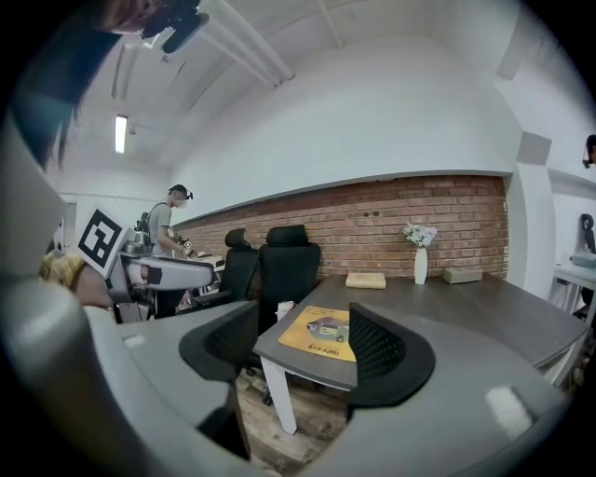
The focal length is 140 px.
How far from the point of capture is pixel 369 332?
0.205 ft

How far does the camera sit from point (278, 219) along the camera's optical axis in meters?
1.292

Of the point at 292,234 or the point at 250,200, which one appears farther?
the point at 250,200

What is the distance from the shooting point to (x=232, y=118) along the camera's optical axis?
1467 millimetres

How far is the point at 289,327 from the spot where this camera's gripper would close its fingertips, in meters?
0.442

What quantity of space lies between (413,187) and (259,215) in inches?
53.41

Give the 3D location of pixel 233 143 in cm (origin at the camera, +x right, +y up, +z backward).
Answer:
(-82.1, 112.0, -142.4)

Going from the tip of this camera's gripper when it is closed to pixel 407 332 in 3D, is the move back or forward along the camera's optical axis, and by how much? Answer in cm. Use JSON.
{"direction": "back", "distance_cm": 6.3}

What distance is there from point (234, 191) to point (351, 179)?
3.909 feet

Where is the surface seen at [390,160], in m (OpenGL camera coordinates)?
(0.549, 0.462, -0.722)

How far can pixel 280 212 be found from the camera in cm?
128.0

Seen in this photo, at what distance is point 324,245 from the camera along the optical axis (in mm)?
1089

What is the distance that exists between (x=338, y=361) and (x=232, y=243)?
1.210 m

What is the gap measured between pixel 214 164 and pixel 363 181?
185.9cm

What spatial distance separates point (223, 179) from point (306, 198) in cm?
111.9

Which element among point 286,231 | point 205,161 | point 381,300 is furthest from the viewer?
point 205,161

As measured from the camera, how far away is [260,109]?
1.224 metres

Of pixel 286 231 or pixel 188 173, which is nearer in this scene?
pixel 286 231

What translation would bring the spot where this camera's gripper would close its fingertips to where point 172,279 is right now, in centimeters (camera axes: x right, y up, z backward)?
(-13.7, 0.5, -1.5)

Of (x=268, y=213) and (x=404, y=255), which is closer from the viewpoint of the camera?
(x=404, y=255)

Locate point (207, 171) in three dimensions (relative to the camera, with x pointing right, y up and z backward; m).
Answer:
(-1.364, 0.927, -1.719)

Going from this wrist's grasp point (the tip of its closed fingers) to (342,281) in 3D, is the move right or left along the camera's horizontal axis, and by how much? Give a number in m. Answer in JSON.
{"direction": "right", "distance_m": 0.279}

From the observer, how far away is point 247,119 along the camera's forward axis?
4.329 feet

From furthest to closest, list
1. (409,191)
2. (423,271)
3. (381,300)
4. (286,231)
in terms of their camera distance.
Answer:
(286,231)
(409,191)
(423,271)
(381,300)

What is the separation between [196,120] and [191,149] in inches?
29.01

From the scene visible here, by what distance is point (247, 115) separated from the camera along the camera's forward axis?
1321 mm

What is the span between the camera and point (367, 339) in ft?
0.206
